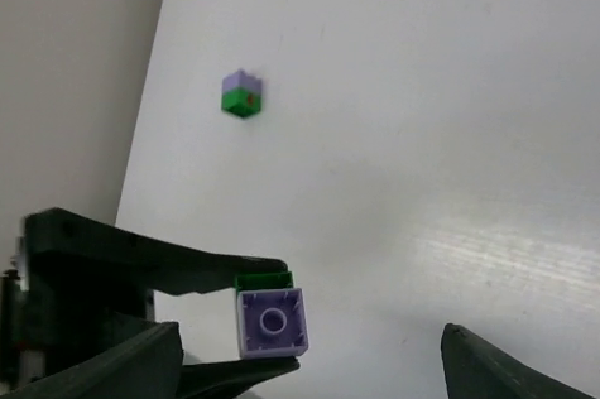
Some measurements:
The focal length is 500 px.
Question: Camera view: the green lego at [240, 102] left or right of the gripper?
Answer: left

Question: how much to nudge the hand left or right for the lavender-on-green lego at [272, 325]
(Unit: cm)
Answer: left by 2.3

Question: Estimate how much forward motion is left before the fingertips draw level with the lavender-on-green lego at [272, 325]. (Unit: cm)
Answer: 5.7

